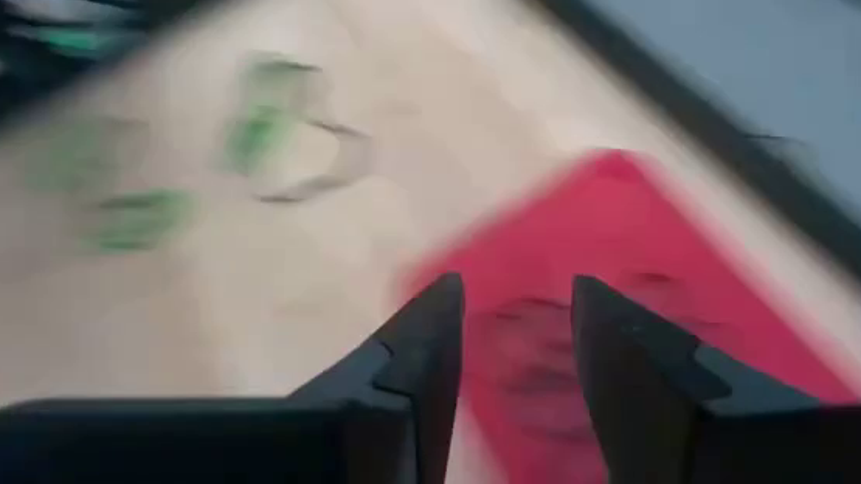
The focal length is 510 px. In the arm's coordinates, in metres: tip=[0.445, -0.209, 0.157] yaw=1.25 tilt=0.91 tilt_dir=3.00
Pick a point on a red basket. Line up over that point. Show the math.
Red basket: pixel (658, 244)
Spot straight below the gripper: (568, 406)
Offset right in the picture ≈ 0.052 m
Offset up in the picture ≈ 0.074 m
Picture right, in the arm's axes = (cos(yaw), sin(yaw)) = (cos(1.25), sin(1.25)) = (0.315, 0.949)
Picture up, in the arm's axes = (-sin(yaw), cos(yaw)) = (-0.949, 0.315)
Move = offset right · picture right + offset up · picture up = 0.052 · (0.315, 0.949) + 0.074 · (-0.949, 0.315) = (-0.054, 0.073) m
Target = tip + move = (0.445, -0.209) + (-0.054, 0.073) = (0.391, -0.136) m
Distance to move = √((-0.054)² + 0.073²) = 0.091 m
Lined up before the move (within 0.02 m)? 0.091 ≥ 0.02, so no
